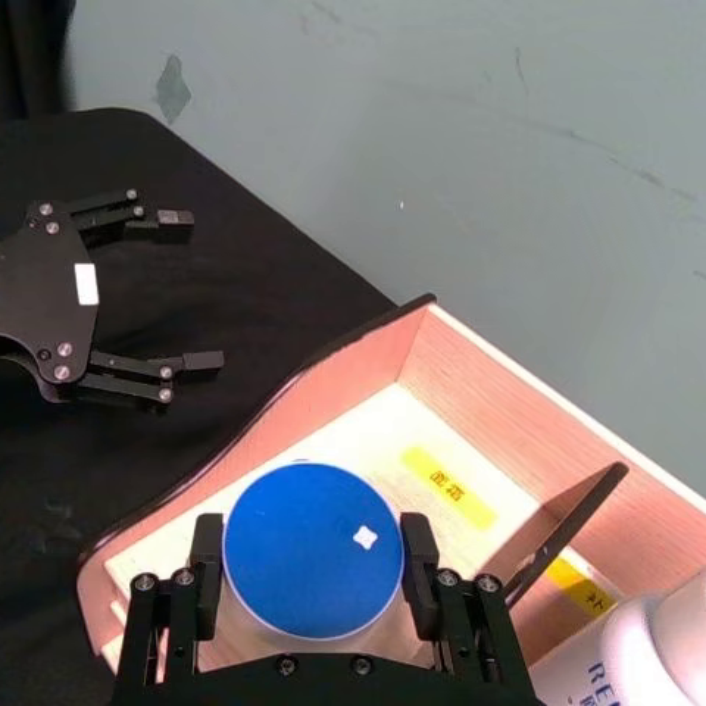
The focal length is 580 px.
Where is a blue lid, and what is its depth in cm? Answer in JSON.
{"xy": [311, 543], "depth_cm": 15.8}
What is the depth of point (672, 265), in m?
0.334
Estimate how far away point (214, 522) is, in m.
0.162
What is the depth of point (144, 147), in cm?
64.1
